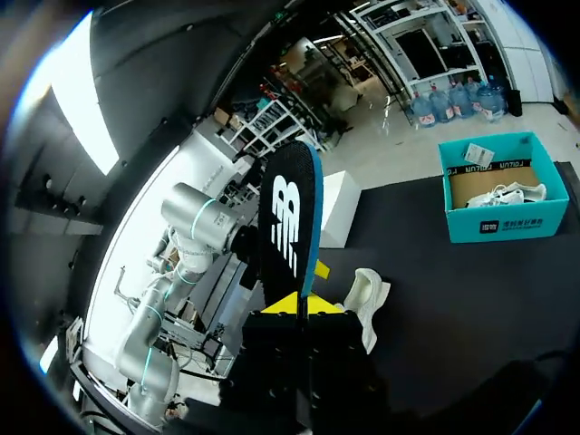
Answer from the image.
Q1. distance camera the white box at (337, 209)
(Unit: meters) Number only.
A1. 0.72

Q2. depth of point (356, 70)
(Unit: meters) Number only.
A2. 4.54

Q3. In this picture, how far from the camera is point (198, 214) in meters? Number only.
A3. 0.33

